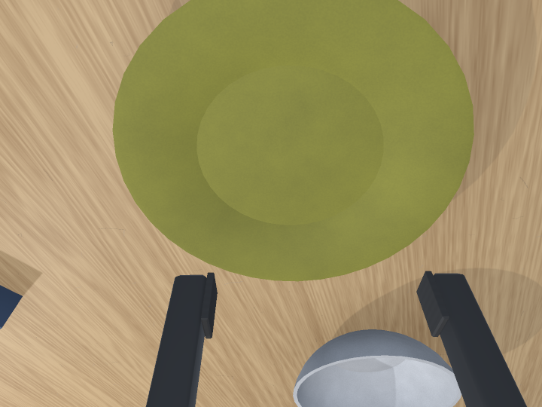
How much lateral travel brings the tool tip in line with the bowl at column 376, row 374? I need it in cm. 7.6 centimetres to the right
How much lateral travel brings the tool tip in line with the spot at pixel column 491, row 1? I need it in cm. 6.9 centimetres to the right
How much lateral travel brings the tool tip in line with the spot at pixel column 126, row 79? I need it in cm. 7.5 centimetres to the left
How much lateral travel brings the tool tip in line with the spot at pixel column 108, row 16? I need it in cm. 8.2 centimetres to the left
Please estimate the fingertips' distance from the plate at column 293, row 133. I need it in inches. 3.1 inches
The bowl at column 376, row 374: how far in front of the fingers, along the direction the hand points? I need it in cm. 6.5 centimetres
